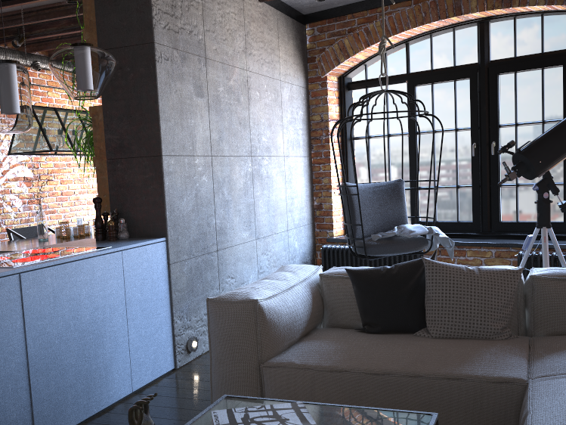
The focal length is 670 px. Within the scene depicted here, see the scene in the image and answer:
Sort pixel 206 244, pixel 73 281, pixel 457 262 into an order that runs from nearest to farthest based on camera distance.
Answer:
pixel 73 281 < pixel 206 244 < pixel 457 262

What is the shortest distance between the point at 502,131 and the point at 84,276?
1637 inches

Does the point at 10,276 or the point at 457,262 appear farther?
the point at 457,262

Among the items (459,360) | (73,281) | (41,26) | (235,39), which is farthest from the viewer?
(41,26)

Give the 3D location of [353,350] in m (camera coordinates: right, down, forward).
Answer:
(0.32, 0.62, 3.00)

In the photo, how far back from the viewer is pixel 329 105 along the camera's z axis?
21.9ft

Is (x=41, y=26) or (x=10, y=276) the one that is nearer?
(x=10, y=276)

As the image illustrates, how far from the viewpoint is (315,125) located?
6.78 meters

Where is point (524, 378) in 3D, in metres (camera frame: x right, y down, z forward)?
(0.93, 0.64, 2.60)

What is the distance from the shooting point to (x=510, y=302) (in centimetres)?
316

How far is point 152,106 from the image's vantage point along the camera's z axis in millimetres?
4069

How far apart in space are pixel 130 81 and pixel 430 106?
4080 centimetres

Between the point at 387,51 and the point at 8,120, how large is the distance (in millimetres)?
4221

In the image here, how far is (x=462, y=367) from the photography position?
8.96 feet

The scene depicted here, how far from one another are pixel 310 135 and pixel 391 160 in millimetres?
37846

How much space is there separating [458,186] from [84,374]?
4.03 metres

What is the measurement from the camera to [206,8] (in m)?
4.70

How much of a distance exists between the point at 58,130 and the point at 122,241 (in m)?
1.97

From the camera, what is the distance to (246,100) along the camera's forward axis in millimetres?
5316

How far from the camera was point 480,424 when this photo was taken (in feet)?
8.63

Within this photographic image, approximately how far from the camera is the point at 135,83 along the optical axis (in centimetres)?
410

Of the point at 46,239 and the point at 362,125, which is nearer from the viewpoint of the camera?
the point at 46,239

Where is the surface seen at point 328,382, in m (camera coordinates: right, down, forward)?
(0.19, 0.73, 2.85)
